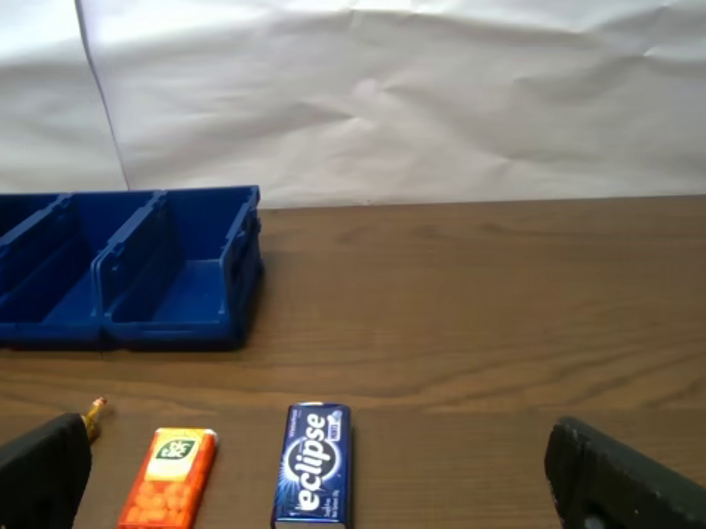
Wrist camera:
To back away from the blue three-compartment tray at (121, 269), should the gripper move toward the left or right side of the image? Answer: right
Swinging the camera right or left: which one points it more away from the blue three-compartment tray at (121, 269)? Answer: right
